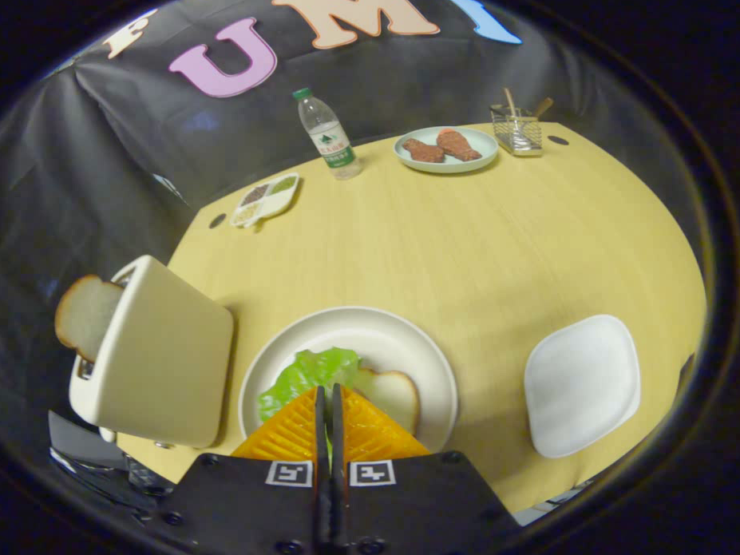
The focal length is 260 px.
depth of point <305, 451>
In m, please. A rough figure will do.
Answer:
0.07 meters
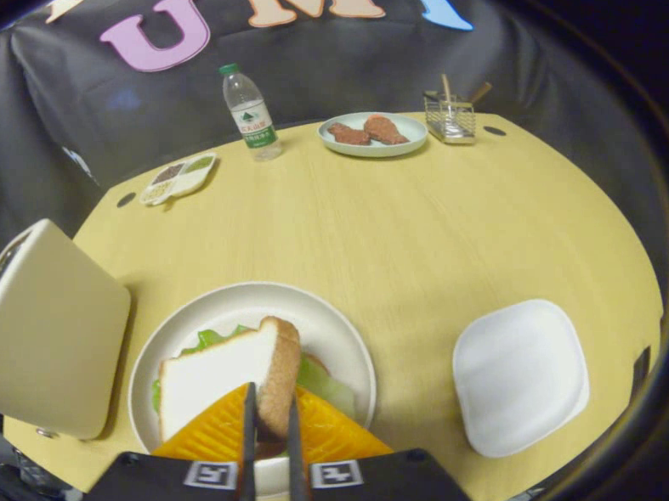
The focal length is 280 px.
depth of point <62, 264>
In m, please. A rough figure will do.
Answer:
0.17 meters
